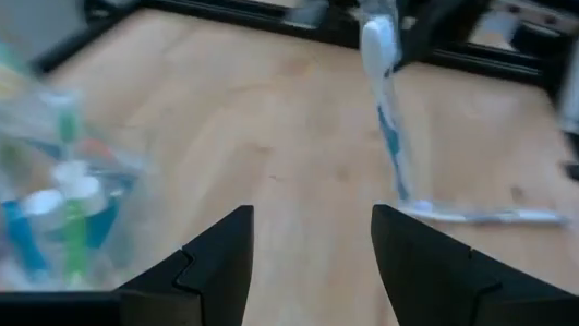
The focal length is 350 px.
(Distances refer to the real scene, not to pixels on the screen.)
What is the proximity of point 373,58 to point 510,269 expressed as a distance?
0.149 meters

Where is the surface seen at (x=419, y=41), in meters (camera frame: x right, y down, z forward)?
(0.077, -0.072, 0.209)

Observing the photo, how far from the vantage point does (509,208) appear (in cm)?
39.7

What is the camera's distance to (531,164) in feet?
1.477

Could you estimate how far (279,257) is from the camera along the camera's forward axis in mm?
330

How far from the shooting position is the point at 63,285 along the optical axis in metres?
0.228

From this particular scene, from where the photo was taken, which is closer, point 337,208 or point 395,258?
point 395,258

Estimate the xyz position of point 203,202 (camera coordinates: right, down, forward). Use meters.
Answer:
(-0.090, 0.041, 0.366)

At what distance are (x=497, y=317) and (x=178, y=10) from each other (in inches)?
28.08

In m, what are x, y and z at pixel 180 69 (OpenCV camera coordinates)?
(-0.166, -0.142, 0.527)

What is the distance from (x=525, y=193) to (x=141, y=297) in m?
0.474

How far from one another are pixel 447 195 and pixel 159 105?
0.375 meters

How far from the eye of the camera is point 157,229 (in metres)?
0.340

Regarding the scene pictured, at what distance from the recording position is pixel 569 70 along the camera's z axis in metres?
0.534

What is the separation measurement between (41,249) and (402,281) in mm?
232

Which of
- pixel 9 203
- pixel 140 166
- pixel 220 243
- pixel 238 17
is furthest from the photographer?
pixel 238 17

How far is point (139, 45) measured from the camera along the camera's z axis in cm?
56.6

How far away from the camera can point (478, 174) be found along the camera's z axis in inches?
16.90

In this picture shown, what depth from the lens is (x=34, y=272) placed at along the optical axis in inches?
8.63

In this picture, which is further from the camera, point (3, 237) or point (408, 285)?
point (3, 237)

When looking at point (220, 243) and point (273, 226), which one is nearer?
point (220, 243)

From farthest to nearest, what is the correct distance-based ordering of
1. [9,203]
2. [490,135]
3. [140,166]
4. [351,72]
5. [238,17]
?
[238,17], [351,72], [490,135], [140,166], [9,203]

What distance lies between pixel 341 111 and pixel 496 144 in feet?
0.680
